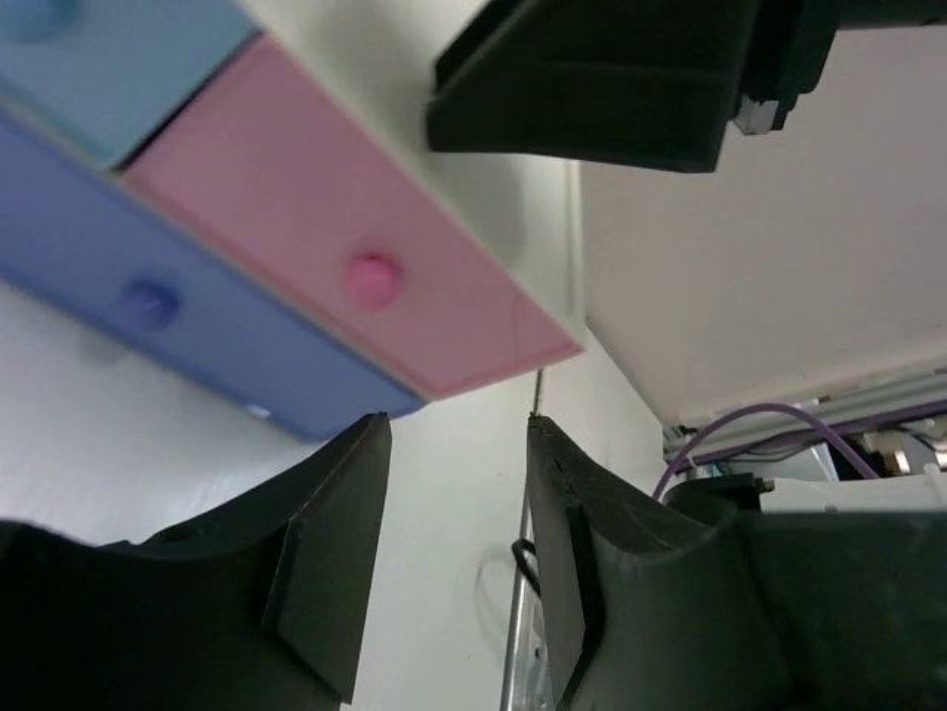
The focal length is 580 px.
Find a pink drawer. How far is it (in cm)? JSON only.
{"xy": [261, 169], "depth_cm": 16.8}
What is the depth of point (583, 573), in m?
0.075
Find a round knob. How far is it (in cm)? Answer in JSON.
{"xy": [373, 280], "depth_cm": 20.0}
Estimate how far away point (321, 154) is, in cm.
16.3
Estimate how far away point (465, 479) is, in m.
0.406
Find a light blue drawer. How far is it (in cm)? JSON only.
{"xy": [99, 70], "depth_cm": 14.3}
